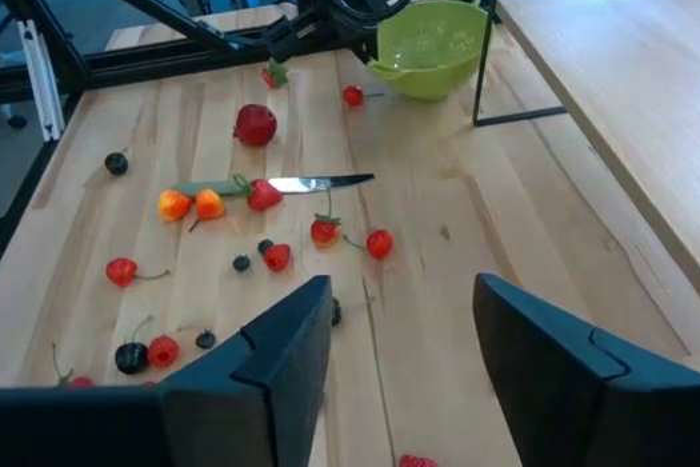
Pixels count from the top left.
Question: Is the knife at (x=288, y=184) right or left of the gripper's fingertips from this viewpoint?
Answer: left

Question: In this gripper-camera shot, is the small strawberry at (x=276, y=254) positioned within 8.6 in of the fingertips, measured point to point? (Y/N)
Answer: N

